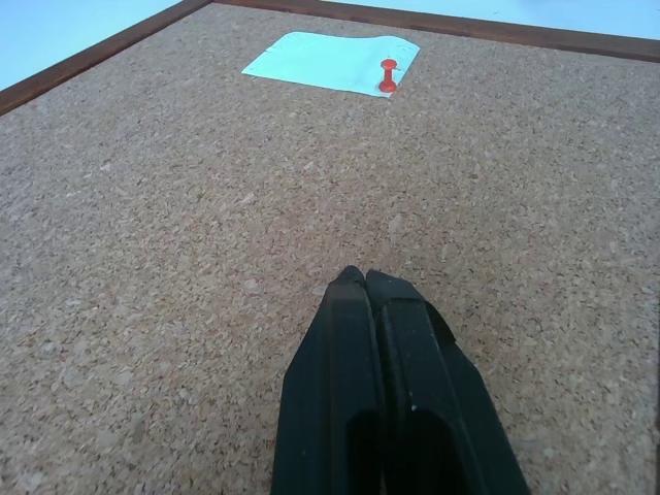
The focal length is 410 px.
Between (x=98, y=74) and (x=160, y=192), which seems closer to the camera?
(x=160, y=192)

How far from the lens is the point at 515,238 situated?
118 mm

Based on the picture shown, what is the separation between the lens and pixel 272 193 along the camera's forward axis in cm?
13.7

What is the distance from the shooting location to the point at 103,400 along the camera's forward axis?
0.305 feet

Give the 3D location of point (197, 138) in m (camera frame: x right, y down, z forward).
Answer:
(-0.053, -0.045, 0.161)

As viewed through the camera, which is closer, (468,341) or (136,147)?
(468,341)

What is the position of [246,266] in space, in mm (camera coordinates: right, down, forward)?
(-24, 5, 116)

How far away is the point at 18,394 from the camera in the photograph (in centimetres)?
9.5

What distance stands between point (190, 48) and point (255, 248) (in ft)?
0.516

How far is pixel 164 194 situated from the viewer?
13.9 centimetres

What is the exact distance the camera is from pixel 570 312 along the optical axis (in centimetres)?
10.1

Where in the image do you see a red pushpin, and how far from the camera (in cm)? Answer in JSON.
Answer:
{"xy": [388, 80], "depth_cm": 17.8}

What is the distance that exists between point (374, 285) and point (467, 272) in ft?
0.107

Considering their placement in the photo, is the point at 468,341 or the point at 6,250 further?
the point at 6,250

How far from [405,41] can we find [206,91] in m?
0.104

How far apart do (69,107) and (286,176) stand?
0.393 feet

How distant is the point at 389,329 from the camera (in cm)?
7.1

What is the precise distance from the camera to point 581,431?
0.083m
